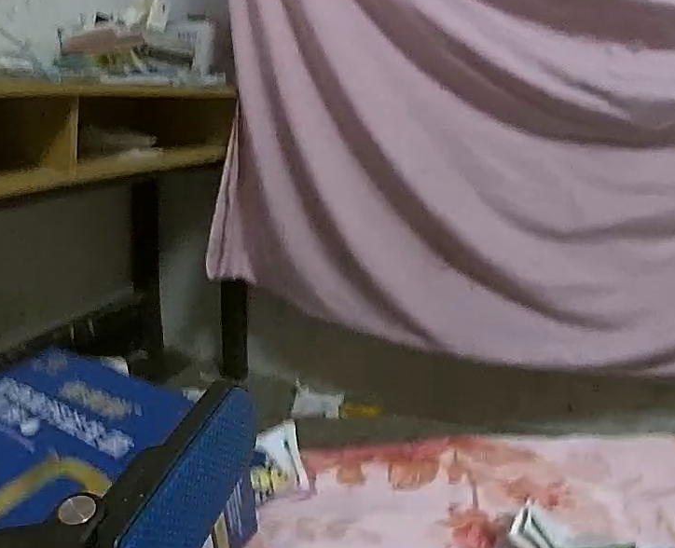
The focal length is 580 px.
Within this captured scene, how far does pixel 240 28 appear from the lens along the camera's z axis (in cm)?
112.3

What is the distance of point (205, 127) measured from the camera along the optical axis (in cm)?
119.3

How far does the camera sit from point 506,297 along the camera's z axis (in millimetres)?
1086

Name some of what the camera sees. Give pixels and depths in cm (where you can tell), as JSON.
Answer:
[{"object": "blue printed box", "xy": [20, 451]}, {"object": "pink sheet", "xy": [608, 126], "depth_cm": 97.4}]

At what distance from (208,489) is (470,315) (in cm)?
105.8

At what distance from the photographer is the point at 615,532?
298mm

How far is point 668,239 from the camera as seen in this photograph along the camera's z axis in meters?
0.98

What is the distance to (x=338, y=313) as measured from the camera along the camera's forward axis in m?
1.20

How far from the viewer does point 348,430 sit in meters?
1.27

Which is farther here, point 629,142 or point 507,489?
point 629,142

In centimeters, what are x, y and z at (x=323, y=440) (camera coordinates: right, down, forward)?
(-4.4, 36.4, 123.2)

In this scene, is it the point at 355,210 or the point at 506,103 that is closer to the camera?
the point at 506,103

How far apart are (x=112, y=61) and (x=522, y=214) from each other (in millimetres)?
865

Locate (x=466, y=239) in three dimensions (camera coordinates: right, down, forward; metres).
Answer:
(0.247, -0.067, 1.078)

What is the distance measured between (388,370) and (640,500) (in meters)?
1.02

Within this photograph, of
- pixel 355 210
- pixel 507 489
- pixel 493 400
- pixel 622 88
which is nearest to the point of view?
pixel 507 489

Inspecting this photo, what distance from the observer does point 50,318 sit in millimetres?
1246

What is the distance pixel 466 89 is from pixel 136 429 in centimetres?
97.9
